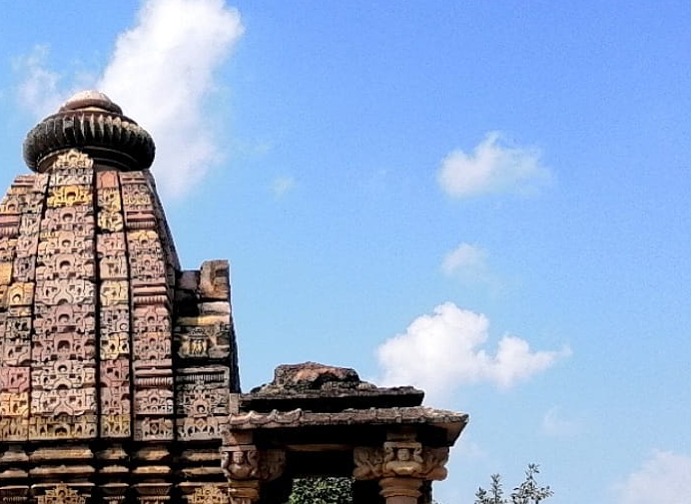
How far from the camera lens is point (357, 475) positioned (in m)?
10.4

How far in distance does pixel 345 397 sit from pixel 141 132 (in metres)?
5.15

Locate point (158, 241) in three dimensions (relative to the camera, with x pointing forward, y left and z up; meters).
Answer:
(12.76, 1.97, 0.11)

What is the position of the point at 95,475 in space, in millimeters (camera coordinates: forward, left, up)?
(11321, 2368, -2122)

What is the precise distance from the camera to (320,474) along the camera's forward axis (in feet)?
38.6

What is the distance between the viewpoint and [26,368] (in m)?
11.8

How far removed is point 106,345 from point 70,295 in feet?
2.27

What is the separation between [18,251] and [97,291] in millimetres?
1015

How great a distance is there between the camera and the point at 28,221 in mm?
12875

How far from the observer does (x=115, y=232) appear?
12865 mm

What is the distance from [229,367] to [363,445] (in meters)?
2.33

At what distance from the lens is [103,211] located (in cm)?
1308

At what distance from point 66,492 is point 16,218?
10.9 ft

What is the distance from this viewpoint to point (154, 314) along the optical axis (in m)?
12.2

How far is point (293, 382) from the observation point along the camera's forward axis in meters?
10.8

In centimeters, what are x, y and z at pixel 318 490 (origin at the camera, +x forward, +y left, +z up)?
(2006, 45, -395)

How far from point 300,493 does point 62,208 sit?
9019 mm

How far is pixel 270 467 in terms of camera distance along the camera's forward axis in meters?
10.6
